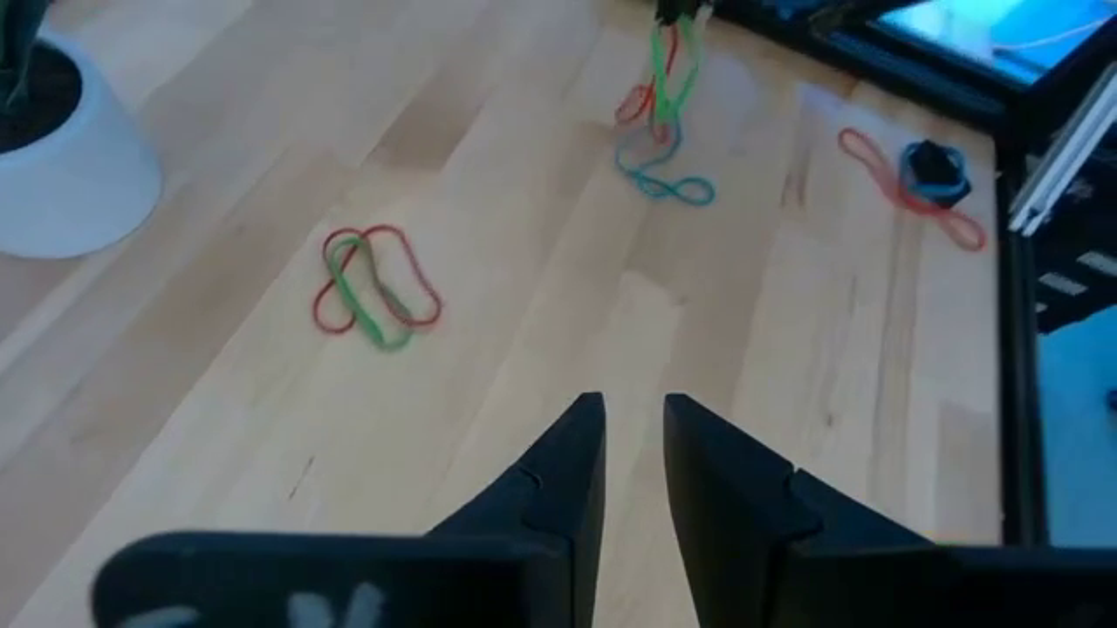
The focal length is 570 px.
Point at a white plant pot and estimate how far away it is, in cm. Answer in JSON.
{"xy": [82, 177], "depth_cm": 28.1}
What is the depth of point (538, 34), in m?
0.465
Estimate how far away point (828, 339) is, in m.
0.387
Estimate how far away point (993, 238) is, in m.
0.467
